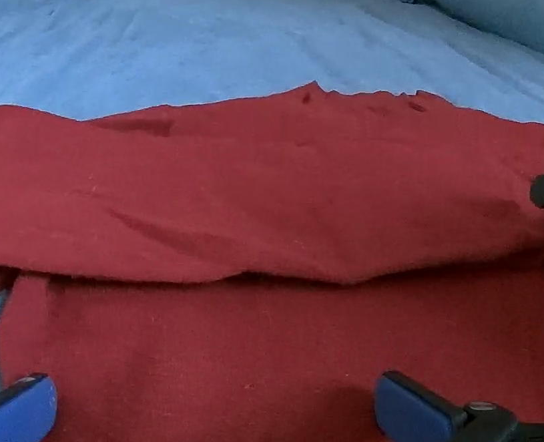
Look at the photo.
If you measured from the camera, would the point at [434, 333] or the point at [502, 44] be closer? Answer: The point at [434, 333]
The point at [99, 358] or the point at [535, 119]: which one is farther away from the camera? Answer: The point at [535, 119]
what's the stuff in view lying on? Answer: It looks like it's lying on a soft light blue fabric surface.
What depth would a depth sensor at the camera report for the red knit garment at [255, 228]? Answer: 20.6 cm
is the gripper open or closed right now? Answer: It's open, with the two fingers spread wide apart.
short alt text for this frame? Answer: Folded red cloth seen from a gripper camera
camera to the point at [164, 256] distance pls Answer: 18.5 cm
